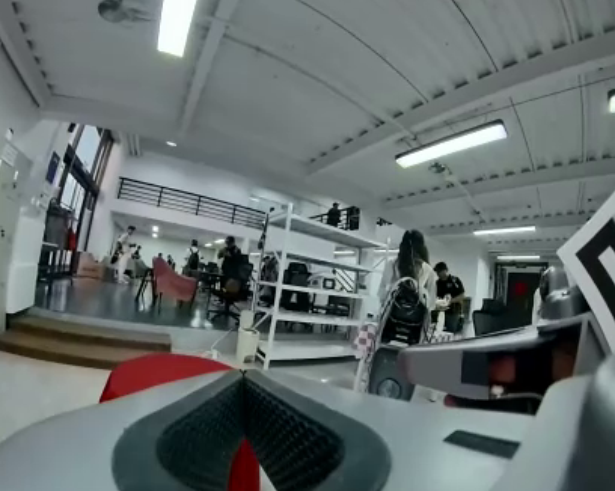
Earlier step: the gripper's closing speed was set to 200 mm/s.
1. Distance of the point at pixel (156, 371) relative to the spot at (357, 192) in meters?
4.08m
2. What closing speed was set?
The closing speed was set to 200 mm/s.
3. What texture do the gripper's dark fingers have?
Their inner surfaces have a fine, bumpy, grid-like texture.
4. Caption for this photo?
A gripper's view of a bright, open workspace with people, chairs and a white shelving unit.
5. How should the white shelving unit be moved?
Hold its upright frame and move it slowly with help, since it is tall and could tip.
